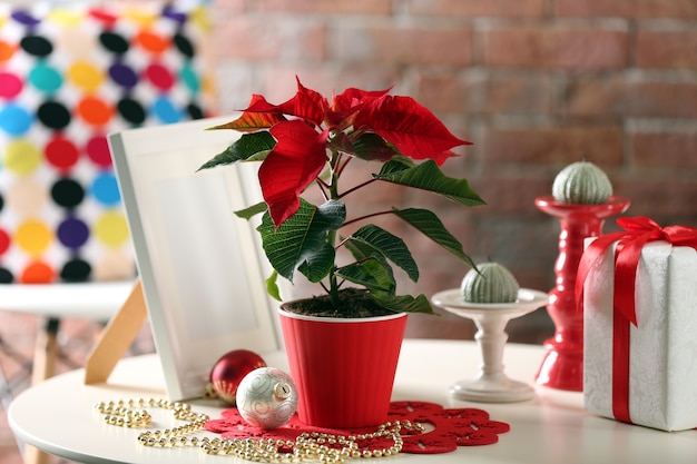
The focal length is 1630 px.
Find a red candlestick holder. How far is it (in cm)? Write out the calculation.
Location: (563, 289)
Edge pixels: (557, 387), (581, 205)
Apparent span = √((581 - 557)² + (387 - 205)²) = 184 px
Actual span ≈ 19.7 cm
Depth = focal length × actual span / apparent span = 1630 × 19.7 / 184 = 174.5 cm
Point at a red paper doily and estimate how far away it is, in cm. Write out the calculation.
Location: (402, 411)
Edge pixels: (206, 426), (509, 428)
Apparent span = √((509 - 206)² + (428 - 426)²) = 303 px
Actual span ≈ 29.1 cm
Depth = focal length × actual span / apparent span = 1630 × 29.1 / 303 = 156.5 cm
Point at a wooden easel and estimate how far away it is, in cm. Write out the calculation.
Location: (116, 337)
Edge pixels: (88, 384), (141, 285)
Apparent span = √((141 - 88)² + (384 - 285)²) = 112 px
Actual span ≈ 12.1 cm
Depth = focal length × actual span / apparent span = 1630 × 12.1 / 112 = 176.1 cm
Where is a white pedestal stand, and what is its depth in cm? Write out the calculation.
Location: (491, 344)
Edge pixels: (490, 303), (493, 402)
Apparent span = √((493 - 490)² + (402 - 303)²) = 99 px
Actual span ≈ 10.3 cm
Depth = focal length × actual span / apparent span = 1630 × 10.3 / 99 = 169.6 cm
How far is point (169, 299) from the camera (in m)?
1.677
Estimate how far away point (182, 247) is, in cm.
170.5
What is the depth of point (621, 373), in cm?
158.3
